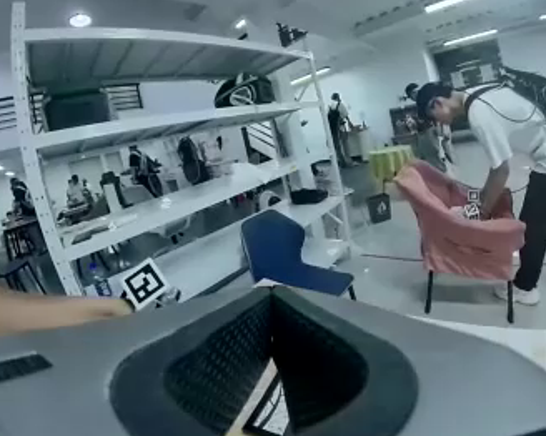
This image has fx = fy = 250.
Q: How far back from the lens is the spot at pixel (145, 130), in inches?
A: 42.2 inches.
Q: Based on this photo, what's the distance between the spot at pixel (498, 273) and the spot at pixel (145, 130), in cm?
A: 198.5 centimeters.
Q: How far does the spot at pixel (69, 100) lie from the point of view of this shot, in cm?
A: 80.6 centimeters.
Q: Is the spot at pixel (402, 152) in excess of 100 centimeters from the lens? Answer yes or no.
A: Yes.
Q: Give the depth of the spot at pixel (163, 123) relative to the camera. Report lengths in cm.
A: 105.7 centimeters.
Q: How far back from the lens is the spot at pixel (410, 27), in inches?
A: 141.9 inches.
